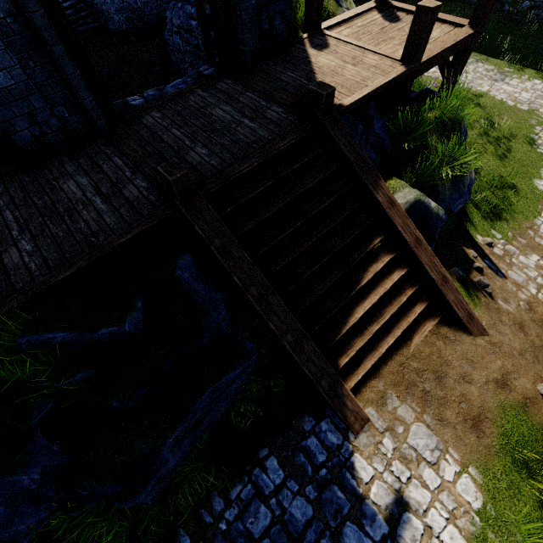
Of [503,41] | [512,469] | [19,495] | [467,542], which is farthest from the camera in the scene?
[503,41]

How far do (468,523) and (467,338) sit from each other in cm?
281

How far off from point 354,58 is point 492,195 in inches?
269

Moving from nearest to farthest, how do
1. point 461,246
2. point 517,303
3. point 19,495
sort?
point 19,495
point 517,303
point 461,246

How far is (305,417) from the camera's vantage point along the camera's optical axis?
14.4ft

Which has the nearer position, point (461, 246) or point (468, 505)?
point (468, 505)

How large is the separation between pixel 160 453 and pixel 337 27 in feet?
34.4

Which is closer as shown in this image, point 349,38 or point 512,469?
point 512,469

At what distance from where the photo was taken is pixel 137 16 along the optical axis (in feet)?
33.8

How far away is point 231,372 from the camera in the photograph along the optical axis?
12.7 feet

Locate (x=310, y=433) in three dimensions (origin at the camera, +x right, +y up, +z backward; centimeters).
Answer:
(61, -255, -429)

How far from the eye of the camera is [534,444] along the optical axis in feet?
14.5

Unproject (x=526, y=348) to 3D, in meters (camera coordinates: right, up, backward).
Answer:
(5.18, -1.56, -5.51)

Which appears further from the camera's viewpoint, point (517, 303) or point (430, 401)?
point (517, 303)

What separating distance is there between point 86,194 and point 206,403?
371 cm

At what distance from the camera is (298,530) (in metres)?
3.70

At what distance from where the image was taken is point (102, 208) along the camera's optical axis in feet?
13.6

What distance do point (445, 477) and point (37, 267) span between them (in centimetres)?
647

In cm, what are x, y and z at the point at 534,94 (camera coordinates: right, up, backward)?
(1201, 809, -1242)

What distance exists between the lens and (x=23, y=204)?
4.29 metres

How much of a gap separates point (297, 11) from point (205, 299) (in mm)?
8627

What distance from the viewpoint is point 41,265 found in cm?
366

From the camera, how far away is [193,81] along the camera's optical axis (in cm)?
607
